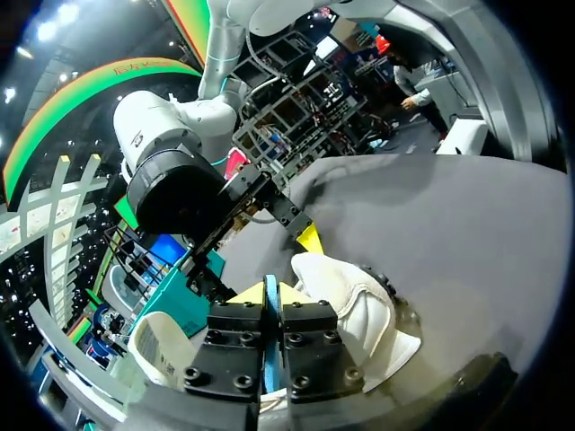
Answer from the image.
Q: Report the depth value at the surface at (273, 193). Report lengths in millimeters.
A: 165 mm
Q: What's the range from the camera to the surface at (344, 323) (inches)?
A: 3.3 in
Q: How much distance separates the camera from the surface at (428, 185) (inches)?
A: 8.4 in
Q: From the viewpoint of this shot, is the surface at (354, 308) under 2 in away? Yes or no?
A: No
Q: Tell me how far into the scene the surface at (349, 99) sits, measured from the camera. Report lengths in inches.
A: 86.9 in
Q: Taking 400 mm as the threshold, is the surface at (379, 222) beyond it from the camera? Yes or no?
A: No
